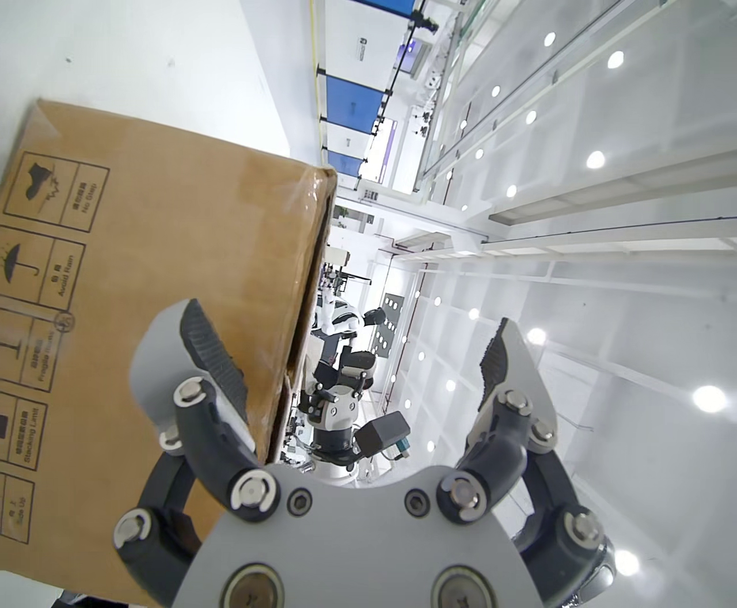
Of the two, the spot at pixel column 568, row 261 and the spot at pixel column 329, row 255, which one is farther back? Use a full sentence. Of the spot at pixel column 568, row 261 and the spot at pixel column 329, row 255, the one with the larger depth is the spot at pixel column 568, row 261.
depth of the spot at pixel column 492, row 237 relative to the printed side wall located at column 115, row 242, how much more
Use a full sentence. With the printed side wall located at column 115, row 242 set to zero depth, the spot at pixel column 492, row 237 sits at 7.579 m.
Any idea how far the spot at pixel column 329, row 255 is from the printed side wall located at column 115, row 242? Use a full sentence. The direct distance between the spot at pixel column 329, row 255 and the printed side wall located at column 115, row 242 works out to 1.101 m.
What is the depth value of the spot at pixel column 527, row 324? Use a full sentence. The spot at pixel column 527, row 324 appears at a camera distance of 6.976 m.
